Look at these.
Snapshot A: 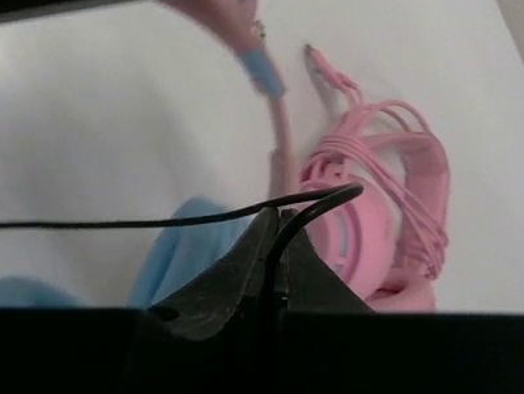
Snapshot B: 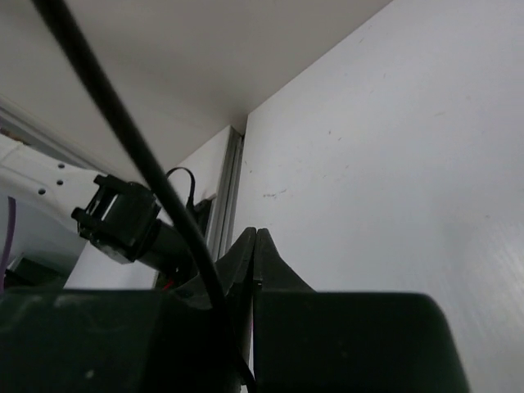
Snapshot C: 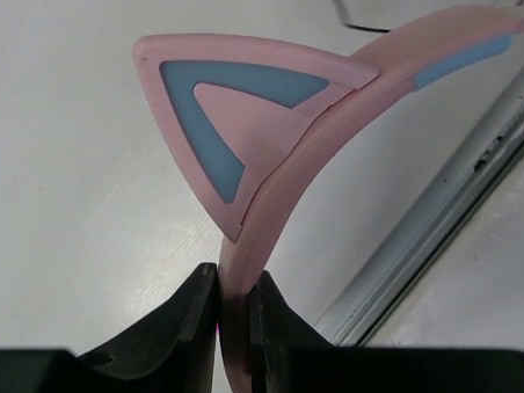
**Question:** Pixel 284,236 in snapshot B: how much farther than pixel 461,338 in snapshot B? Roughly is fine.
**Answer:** I'd say 163 millimetres.

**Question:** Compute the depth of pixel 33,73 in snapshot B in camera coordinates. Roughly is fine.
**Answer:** I'd say 571 millimetres.

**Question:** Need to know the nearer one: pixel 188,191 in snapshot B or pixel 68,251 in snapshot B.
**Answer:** Pixel 188,191 in snapshot B is closer to the camera.

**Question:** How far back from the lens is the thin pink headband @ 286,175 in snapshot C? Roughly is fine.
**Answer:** The thin pink headband @ 286,175 in snapshot C sits about 108 millimetres away.

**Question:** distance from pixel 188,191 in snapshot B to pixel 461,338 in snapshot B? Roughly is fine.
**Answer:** roughly 493 millimetres

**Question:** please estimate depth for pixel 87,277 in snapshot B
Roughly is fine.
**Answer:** Roughly 740 millimetres.

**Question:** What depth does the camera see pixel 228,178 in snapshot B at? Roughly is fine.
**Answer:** The depth is 544 millimetres.

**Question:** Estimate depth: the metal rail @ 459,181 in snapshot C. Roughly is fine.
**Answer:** That's 377 millimetres.

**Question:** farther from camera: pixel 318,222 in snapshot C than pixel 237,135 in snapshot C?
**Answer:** yes

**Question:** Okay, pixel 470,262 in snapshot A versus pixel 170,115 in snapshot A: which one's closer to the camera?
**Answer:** Pixel 170,115 in snapshot A, it seems.

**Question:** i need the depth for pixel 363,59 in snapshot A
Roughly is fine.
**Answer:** The camera is 483 millimetres from pixel 363,59 in snapshot A.

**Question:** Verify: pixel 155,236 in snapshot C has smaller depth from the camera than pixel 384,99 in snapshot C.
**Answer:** no

